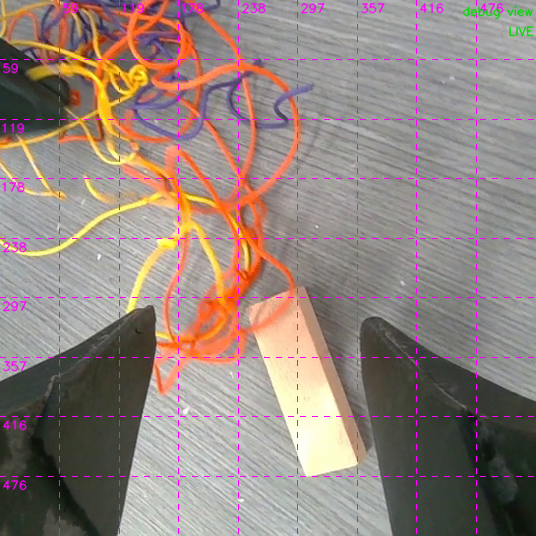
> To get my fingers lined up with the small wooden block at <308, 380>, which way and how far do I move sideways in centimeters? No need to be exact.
Right: 2 cm
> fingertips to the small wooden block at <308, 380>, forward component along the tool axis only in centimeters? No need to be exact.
~1 cm
